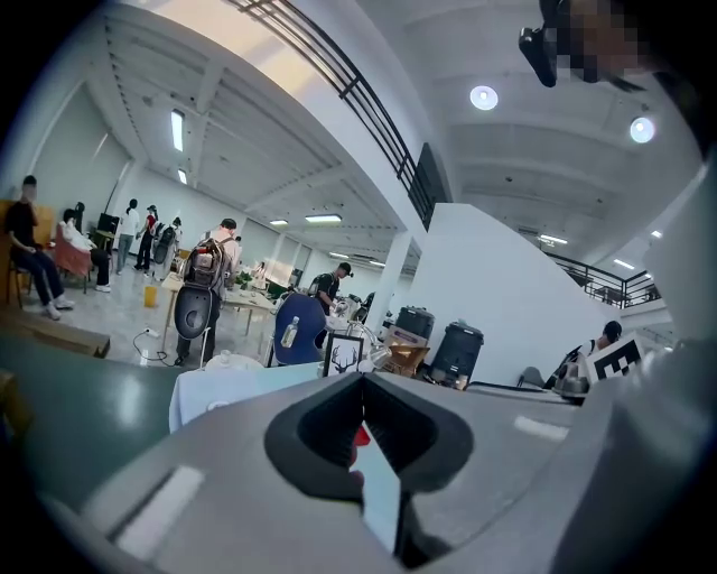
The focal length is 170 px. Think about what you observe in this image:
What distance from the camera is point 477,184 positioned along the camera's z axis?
13.454 ft

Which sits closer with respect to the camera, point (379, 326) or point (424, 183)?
point (379, 326)

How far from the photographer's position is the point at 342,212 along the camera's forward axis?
11.298 feet

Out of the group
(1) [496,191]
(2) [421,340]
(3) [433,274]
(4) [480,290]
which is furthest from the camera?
(1) [496,191]

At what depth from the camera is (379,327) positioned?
2.837 meters

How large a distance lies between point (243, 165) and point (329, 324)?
329.6cm

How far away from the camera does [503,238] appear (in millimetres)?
2513

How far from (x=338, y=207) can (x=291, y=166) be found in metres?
1.258

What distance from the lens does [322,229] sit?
443.1 centimetres

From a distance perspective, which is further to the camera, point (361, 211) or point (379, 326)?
point (361, 211)

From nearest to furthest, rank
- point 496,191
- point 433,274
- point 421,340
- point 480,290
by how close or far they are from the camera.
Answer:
1. point 421,340
2. point 480,290
3. point 433,274
4. point 496,191

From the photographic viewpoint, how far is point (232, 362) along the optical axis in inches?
38.46

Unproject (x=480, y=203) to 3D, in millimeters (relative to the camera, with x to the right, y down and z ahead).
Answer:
(4010, -2866, 4623)

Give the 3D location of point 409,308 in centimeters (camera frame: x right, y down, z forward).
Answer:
(79.1, 31.9, 264.1)

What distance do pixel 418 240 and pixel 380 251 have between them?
64.22 inches

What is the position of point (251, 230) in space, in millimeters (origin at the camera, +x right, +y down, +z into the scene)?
(-3062, -1658, 4173)

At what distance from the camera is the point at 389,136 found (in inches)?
79.35

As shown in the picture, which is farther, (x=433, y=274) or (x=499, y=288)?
(x=433, y=274)

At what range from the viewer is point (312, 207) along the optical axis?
361.6cm

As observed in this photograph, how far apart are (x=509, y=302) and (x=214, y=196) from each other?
7.072 m

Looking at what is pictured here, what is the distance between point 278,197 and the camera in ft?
10.424

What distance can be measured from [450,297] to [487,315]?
714mm

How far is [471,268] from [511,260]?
2.507 feet
